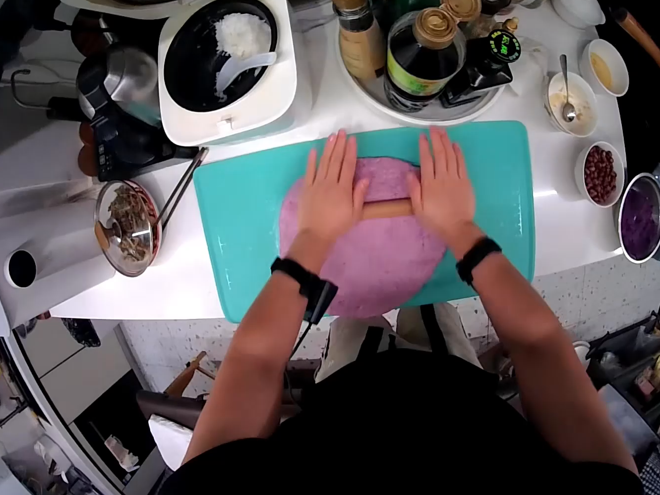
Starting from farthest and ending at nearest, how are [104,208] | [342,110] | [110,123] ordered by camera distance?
1. [104,208]
2. [342,110]
3. [110,123]

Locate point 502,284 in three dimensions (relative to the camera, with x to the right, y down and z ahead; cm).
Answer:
(22.4, 5.0, 34.9)

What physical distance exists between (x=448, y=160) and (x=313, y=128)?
22.4 centimetres

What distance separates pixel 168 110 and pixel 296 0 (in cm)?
31.8

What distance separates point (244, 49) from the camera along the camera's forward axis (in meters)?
0.382

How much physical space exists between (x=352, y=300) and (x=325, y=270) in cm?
7.0

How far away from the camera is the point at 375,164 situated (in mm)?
468

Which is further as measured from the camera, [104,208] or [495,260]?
[104,208]

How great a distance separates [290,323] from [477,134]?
15.64 inches

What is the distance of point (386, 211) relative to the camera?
49.0 centimetres

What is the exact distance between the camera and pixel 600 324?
4.591 feet

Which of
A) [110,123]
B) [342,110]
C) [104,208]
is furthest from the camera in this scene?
[104,208]

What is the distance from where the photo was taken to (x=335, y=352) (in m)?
0.689

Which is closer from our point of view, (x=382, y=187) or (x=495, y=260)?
(x=495, y=260)

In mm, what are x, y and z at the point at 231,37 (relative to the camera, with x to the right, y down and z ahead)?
(-154, -319, 369)

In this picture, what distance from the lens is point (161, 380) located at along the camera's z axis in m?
1.951

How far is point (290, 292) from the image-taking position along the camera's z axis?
381 mm

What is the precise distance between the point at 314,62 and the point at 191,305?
1703mm

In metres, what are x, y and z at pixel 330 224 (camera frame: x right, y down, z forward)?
(0.000, -0.033, 0.441)

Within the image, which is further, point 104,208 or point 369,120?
point 104,208

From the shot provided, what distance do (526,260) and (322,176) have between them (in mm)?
393

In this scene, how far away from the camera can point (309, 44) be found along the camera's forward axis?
0.433 metres

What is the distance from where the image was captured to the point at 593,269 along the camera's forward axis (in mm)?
1269
